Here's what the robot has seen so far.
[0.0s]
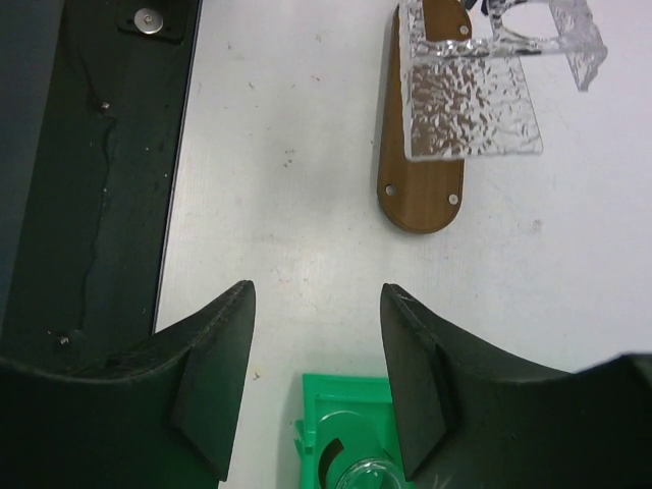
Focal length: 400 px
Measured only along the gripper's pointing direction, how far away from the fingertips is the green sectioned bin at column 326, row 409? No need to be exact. Something like 58mm.
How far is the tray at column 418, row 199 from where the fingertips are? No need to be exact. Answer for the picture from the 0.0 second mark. Something like 330mm.
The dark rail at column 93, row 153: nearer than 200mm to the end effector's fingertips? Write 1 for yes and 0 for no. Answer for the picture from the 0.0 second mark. 0
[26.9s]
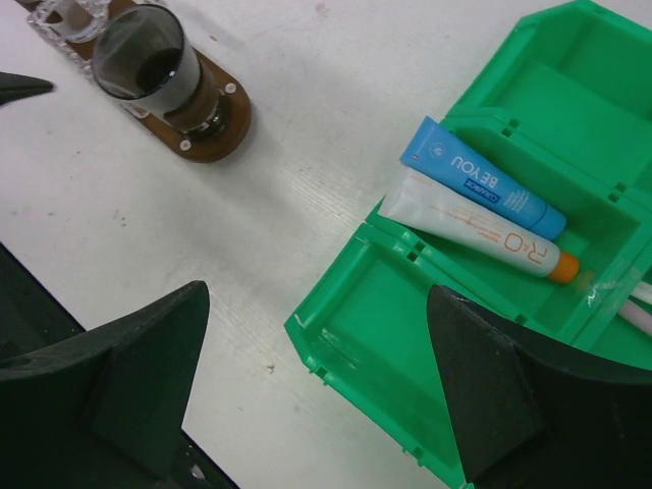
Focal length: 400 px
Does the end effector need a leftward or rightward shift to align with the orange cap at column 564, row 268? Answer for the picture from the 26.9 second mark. Right, no doubt.
